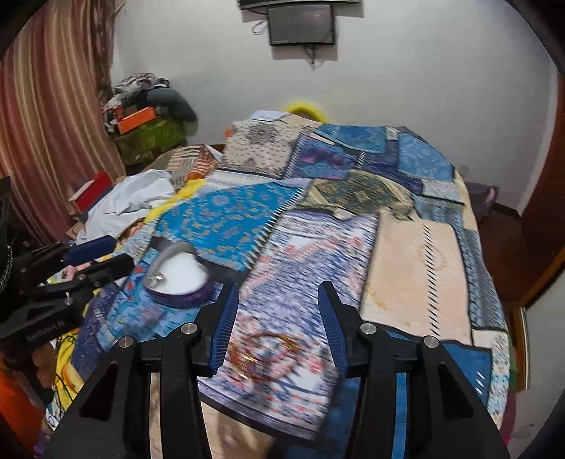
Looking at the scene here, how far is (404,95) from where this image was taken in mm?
990

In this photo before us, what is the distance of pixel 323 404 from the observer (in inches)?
5.37

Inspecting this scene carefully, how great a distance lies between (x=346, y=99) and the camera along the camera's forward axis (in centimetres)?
116.2

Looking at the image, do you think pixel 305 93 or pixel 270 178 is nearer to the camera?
pixel 270 178

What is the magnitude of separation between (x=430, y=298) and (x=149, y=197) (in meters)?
0.917

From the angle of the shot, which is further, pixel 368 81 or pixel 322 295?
pixel 368 81

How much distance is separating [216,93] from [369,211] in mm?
1529

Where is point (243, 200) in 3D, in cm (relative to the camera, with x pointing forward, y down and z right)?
(44.5, -6.9, -6.5)

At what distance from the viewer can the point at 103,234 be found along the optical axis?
623mm

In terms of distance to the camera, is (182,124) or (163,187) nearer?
(163,187)

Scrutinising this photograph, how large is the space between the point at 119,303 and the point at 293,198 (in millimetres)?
395

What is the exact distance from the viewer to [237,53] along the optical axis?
109.6 centimetres

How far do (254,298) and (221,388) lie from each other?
107 millimetres

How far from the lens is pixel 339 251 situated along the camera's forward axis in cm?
26.5

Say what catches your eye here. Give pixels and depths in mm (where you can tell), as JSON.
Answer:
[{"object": "cluttered green stand", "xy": [148, 141], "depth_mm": 1291}, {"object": "screen", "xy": [300, 25]}]

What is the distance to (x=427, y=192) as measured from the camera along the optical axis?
0.468 metres

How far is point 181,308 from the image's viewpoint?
0.884 feet

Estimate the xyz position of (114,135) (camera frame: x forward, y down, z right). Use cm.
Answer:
(124.2, -77.1, -126.9)
